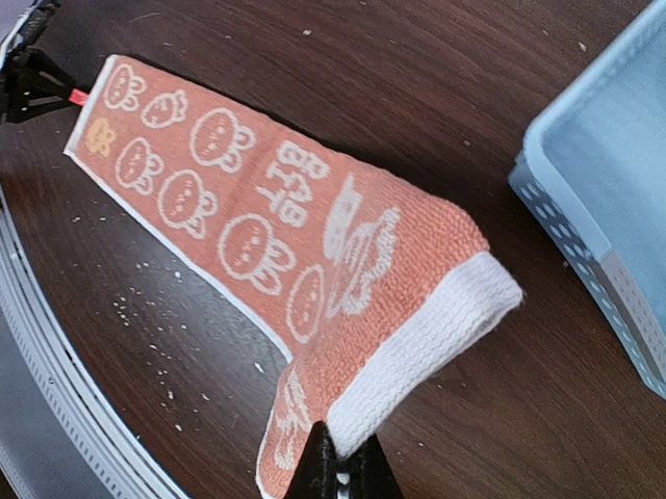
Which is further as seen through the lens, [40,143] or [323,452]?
[40,143]

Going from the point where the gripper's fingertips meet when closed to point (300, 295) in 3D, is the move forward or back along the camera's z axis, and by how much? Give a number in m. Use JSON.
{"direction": "forward", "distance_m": 0.151}

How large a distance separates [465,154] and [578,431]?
22.1cm

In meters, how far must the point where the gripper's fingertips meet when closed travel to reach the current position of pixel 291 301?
0.16

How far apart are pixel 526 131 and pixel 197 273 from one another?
0.27 metres

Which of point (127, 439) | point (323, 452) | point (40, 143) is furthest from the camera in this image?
point (40, 143)

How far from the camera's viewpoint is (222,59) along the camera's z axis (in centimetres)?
27.5

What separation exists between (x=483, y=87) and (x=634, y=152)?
126mm

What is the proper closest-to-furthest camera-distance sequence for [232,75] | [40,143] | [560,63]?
[560,63]
[232,75]
[40,143]

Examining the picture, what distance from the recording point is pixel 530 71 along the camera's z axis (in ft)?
0.69

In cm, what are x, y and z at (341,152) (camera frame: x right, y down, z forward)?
(0.3, -6.7, 24.4)

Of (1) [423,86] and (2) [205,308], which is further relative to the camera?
(2) [205,308]

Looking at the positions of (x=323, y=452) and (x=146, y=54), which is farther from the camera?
(x=146, y=54)

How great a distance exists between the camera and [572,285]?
0.20m

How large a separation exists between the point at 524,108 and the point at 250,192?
0.21 meters

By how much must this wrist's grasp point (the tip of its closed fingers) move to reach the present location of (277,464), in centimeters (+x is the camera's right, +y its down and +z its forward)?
(-2.2, 2.0, 1.2)

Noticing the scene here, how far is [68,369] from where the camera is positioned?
32.1 cm

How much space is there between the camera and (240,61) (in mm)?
270

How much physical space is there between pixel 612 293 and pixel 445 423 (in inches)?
5.78

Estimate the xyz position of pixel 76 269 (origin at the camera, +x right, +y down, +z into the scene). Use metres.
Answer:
(-0.290, 0.025, 0.317)

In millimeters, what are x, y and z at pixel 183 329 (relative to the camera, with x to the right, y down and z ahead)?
(-131, 69, 274)

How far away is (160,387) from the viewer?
28.1cm

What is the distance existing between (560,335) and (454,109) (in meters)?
0.17

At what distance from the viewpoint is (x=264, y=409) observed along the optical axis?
0.25m

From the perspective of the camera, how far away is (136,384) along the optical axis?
0.950 ft

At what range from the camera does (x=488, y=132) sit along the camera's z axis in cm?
21.9

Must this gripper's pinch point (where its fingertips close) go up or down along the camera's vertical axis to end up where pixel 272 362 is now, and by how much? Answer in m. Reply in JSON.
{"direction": "down", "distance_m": 0.032}
